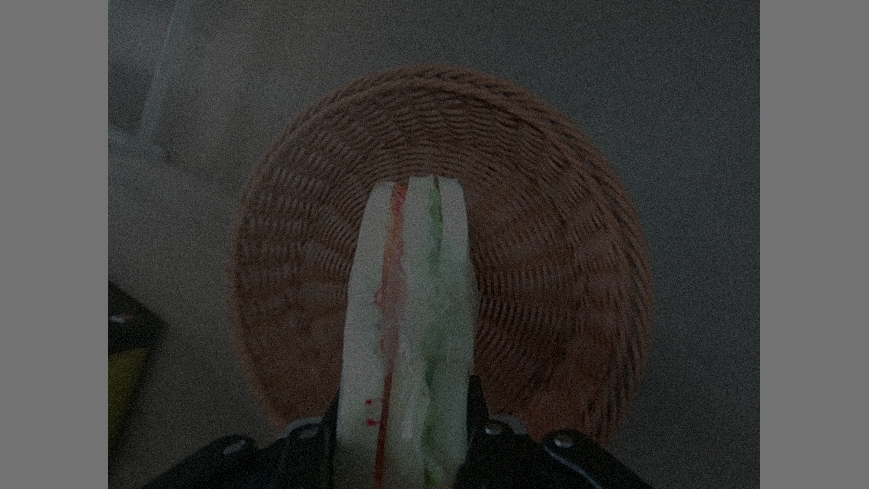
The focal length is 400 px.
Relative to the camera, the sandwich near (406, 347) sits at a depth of 13 cm.
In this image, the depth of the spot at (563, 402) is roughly 25 cm.
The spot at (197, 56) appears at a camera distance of 38 cm.
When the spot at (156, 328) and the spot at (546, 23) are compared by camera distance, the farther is the spot at (156, 328).
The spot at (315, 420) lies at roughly 13 cm from the camera.
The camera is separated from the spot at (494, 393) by 29 cm.
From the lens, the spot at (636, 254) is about 22 cm away.
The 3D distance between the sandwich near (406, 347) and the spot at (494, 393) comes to 18 cm.
